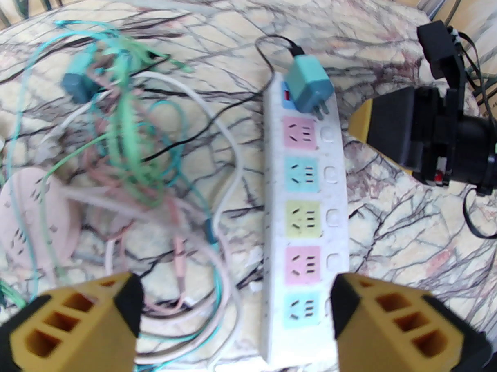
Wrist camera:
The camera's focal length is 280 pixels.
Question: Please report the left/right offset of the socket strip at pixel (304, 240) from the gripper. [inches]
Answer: Right 2.6 inches

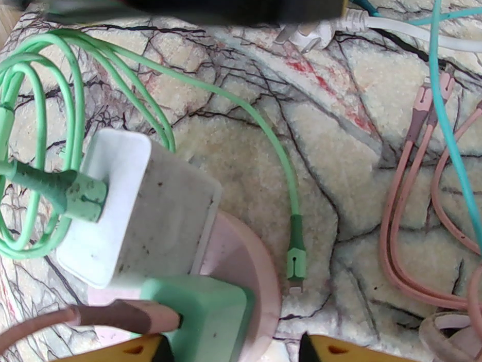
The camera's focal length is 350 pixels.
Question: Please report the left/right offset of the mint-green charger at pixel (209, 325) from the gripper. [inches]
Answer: Left 0.4 inches

